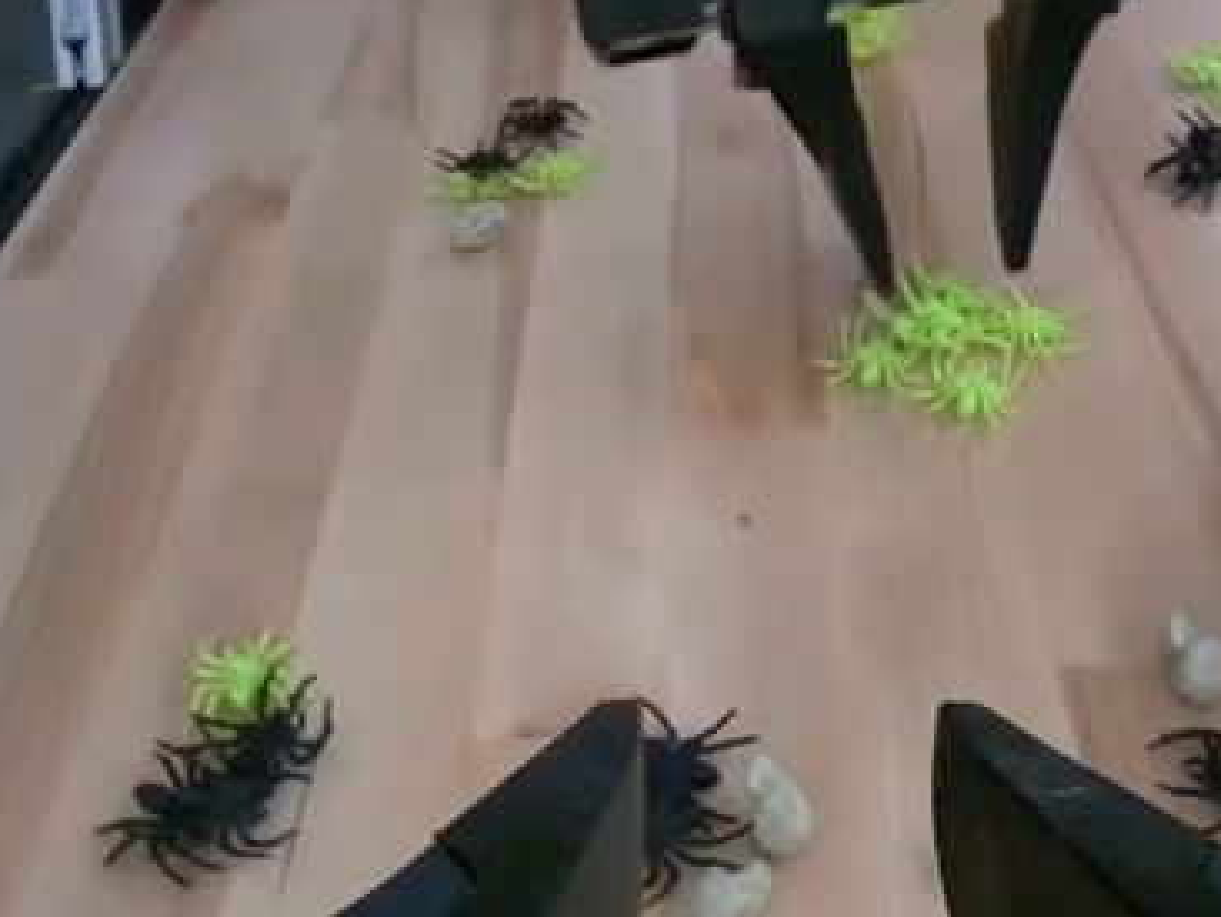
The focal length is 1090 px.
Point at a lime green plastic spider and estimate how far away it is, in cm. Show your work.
Location: (238, 671)
Endpoints: (195, 676), (291, 676)
Apparent span = 291 - 195 = 96 px
Real span: about 2.3 cm
Depth = focal length * real span / apparent span = 1090 * 2.3 / 96 = 26.1 cm
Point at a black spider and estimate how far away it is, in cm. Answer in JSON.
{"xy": [1219, 148], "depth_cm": 36.0}
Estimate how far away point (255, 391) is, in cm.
31.3
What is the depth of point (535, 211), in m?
0.362
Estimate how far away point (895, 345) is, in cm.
30.9
